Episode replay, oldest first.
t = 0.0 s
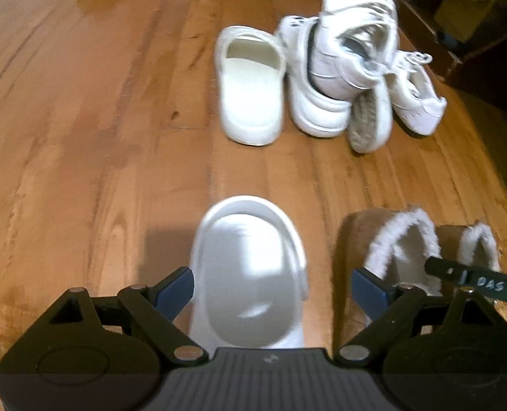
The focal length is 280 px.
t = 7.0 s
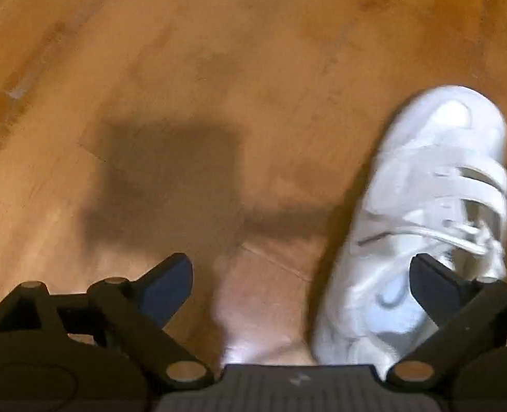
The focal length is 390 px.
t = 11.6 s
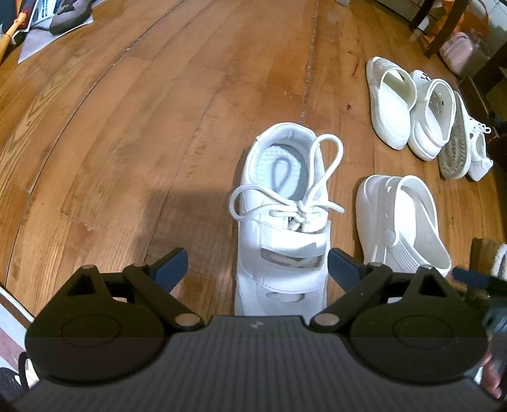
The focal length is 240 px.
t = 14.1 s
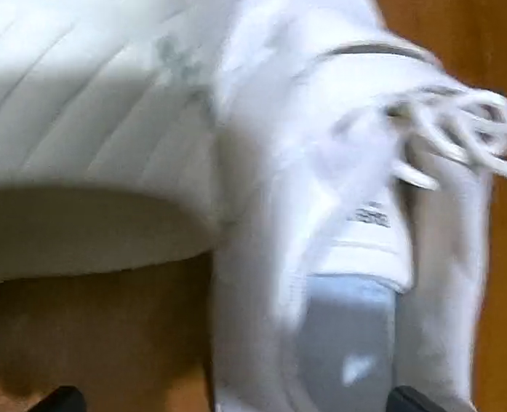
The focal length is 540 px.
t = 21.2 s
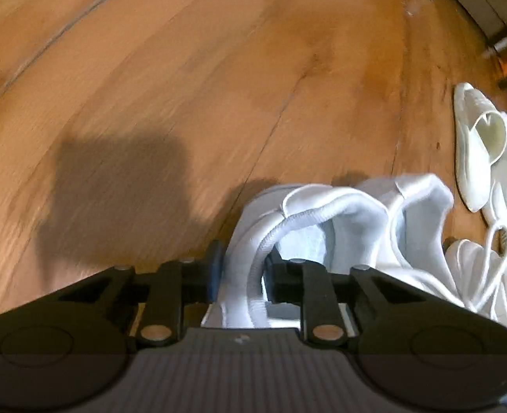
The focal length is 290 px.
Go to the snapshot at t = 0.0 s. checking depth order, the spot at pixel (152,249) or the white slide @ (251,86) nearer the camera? the spot at pixel (152,249)
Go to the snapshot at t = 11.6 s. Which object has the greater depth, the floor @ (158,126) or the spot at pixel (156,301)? the floor @ (158,126)
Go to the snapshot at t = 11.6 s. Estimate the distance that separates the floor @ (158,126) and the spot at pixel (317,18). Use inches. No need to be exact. about 20 inches
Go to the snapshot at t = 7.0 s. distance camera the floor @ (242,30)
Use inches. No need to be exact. about 11 inches
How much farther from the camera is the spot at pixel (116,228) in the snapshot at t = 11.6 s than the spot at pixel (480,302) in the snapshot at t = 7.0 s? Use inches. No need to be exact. 6 inches
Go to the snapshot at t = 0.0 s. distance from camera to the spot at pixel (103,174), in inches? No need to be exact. about 12 inches
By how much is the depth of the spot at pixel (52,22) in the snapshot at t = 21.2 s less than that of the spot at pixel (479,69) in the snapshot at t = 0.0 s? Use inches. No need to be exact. 12 inches
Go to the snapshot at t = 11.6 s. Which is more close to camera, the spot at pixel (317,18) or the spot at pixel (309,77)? the spot at pixel (309,77)
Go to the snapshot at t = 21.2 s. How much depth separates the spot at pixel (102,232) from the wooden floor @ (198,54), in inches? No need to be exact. about 2 inches
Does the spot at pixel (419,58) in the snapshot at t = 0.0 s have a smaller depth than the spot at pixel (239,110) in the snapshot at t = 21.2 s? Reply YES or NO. NO
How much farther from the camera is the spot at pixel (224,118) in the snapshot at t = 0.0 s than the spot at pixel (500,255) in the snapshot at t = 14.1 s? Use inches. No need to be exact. 3 inches
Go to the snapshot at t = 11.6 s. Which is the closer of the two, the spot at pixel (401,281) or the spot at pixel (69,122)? the spot at pixel (401,281)
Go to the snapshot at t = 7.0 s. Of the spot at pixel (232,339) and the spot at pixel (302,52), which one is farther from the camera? the spot at pixel (302,52)
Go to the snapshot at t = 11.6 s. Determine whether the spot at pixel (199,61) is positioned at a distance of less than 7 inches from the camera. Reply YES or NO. NO
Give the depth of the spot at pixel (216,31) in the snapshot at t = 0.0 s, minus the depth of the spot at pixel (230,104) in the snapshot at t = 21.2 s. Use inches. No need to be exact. 10 inches
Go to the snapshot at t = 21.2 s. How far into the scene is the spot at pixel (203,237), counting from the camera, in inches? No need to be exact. about 8 inches
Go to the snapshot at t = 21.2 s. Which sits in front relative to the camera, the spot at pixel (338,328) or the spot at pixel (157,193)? the spot at pixel (338,328)
